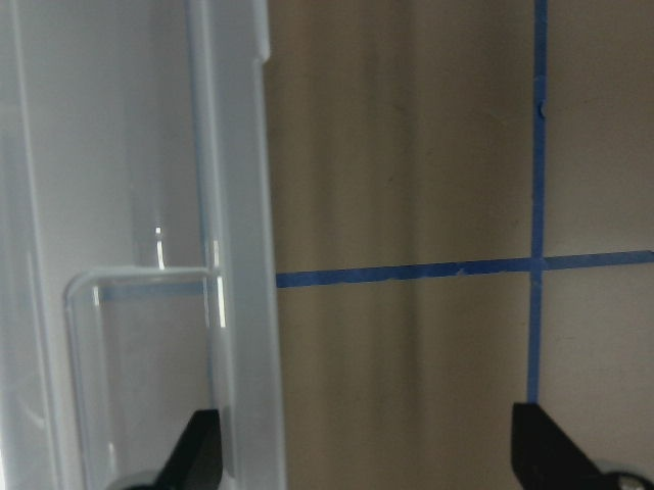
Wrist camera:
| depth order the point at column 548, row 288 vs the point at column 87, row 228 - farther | The point at column 548, row 288 |
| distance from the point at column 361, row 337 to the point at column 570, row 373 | 17.6 cm |
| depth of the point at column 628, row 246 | 37.2 cm |
